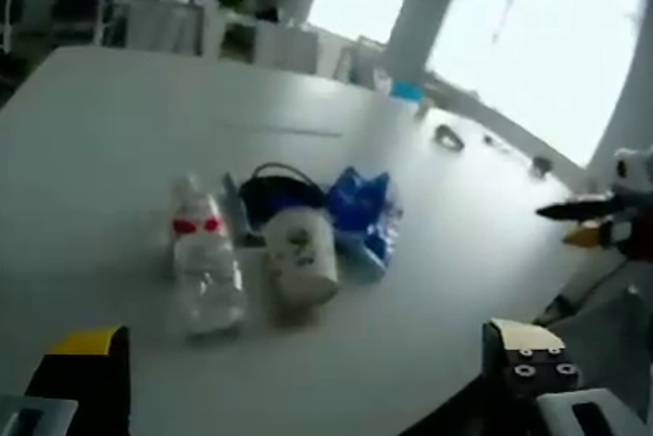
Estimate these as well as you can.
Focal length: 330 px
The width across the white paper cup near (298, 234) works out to 60 millimetres.
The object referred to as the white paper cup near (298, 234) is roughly 93 millimetres long.
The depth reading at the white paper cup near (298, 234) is 312 millimetres.
